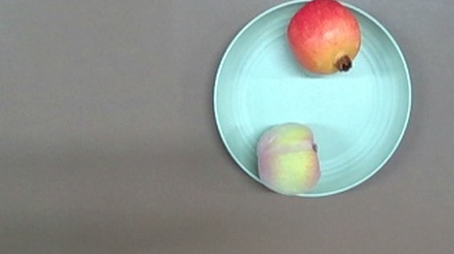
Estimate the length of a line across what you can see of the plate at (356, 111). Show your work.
Real size ≈ 22.4 cm
Edge pixels: (219, 64), (406, 127)
Apparent size = sqrt((406 - 219)^2 + (127 - 64)^2) = 197 px
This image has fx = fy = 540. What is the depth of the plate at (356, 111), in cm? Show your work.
Depth = focal length * real size / apparent size = 540 * 22.4 / 197 = 61.4 cm
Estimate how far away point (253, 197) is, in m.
0.655
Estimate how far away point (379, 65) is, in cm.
61.4
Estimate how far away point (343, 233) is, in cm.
66.4
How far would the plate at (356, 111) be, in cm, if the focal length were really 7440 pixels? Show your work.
Depth = focal length * real size / apparent size = 7440 * 22.4 / 197 = 846.0 cm
